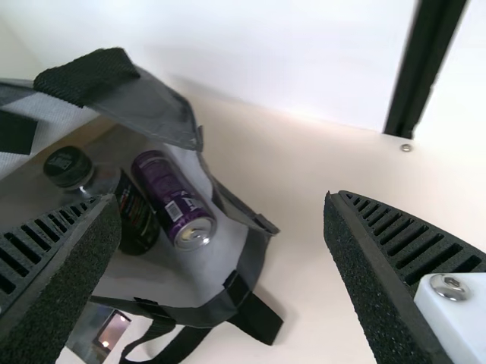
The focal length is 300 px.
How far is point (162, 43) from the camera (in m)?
0.513
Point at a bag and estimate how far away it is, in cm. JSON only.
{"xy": [198, 290], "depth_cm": 33.3}
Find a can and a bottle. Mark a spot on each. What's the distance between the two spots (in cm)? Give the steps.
Can: pixel (186, 220), depth ≈ 33.6 cm
Bottle: pixel (83, 180), depth ≈ 29.8 cm
Difference across the image ≈ 10.6 cm
Depth difference = 33.6 − 29.8 = 3.8 cm
Distance = √(difference across the image² + depth difference²) = √(10.6² + 3.8²) = 11.3 cm
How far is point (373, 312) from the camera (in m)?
0.074
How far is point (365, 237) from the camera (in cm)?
8.4
